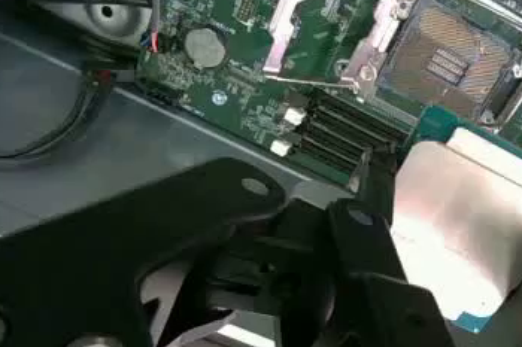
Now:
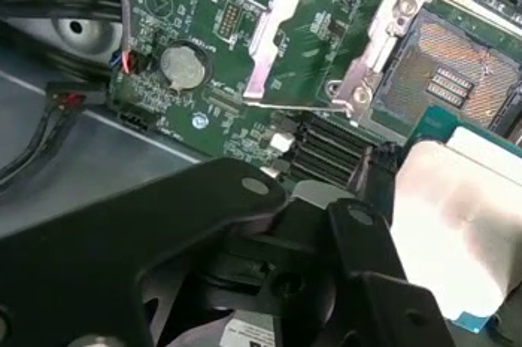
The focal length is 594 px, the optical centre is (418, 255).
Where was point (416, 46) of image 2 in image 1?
[417, 29]
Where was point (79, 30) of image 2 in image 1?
[110, 14]
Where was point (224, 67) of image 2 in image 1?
[242, 48]
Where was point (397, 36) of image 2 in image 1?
[400, 19]
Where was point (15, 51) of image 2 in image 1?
[51, 34]
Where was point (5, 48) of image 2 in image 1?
[42, 31]
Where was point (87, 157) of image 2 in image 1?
[119, 127]
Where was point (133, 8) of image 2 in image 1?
out of view
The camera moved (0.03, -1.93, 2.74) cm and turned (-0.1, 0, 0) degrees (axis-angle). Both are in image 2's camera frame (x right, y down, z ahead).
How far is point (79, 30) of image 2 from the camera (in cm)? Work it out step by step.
Same point in image 1: (110, 14)
Lens distortion: small
With the camera's turn undone = (110, 14) rotated by (0.1, 0, 0) degrees = (110, 13)
Shift in x = 110 - 79 = 31 px
Pixels from centre = 110 - 418 = -308 px
Depth = (focal length · move right - pixels from centre · move ahead) / shift = (594 · 0.03 - (-308) · 2.74) / 31 = (17.82 - (-843.92)) / 31 = 861.74 / 31 = 27.8 cm
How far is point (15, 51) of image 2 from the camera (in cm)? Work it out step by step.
Same point in image 1: (51, 34)
Lens distortion: too large to triangulate
Estimated depth ≈ 28.4 cm
